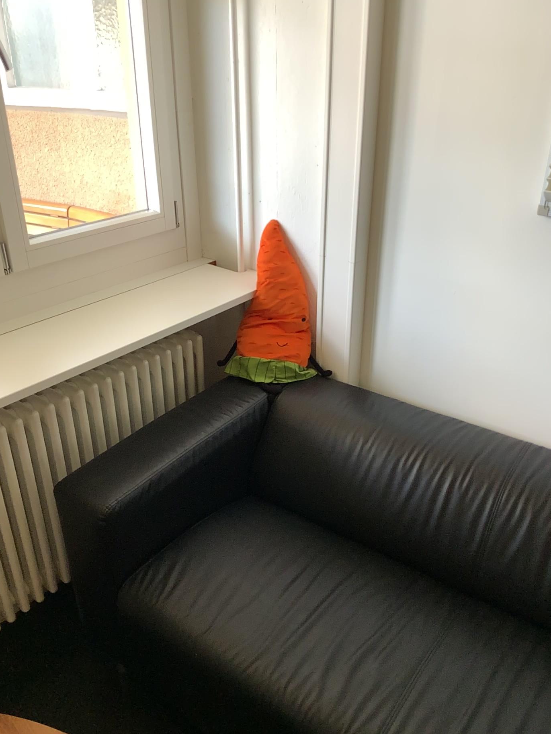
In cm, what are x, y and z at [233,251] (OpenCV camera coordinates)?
(-14, -38, 211)

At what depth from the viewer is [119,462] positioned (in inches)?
73.0

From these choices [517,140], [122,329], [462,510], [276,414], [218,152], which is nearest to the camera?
[517,140]

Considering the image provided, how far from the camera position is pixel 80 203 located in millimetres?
2649

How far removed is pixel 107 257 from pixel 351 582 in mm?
1184

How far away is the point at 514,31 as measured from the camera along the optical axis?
1.40m

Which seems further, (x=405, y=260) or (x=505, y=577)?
(x=405, y=260)

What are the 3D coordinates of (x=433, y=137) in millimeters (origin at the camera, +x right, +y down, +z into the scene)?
(399, -583, 1616)

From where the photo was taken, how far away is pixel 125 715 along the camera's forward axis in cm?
169

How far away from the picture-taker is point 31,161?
279cm

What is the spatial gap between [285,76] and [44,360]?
1.03 m

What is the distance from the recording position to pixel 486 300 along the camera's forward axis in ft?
5.51

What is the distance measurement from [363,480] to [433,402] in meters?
0.36

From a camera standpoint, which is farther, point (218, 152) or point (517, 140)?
point (218, 152)

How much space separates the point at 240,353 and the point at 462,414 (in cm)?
69

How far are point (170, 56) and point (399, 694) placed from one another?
1.87 metres

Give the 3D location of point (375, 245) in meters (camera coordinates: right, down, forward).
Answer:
(0.29, -0.35, 1.85)

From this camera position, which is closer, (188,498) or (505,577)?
(505,577)

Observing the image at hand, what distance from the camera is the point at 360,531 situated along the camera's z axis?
1.74 m

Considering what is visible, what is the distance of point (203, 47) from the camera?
1.94 m

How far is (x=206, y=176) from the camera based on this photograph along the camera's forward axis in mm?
2141

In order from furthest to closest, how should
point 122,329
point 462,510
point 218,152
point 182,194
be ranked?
point 182,194
point 218,152
point 122,329
point 462,510

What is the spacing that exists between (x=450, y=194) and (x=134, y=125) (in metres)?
1.02
